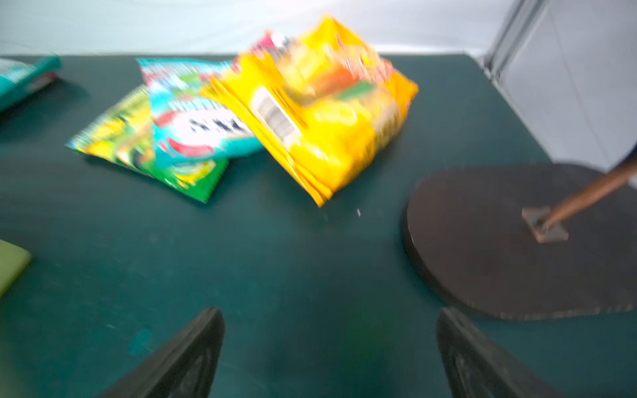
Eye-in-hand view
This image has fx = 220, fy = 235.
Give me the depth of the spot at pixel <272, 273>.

0.181 m

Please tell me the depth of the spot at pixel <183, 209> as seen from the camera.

0.214 m

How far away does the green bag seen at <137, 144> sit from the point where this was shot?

0.228 m

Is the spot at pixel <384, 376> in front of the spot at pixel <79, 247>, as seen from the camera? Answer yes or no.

Yes

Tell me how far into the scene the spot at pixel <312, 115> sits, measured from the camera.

0.192 m

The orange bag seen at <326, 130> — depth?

0.186 m

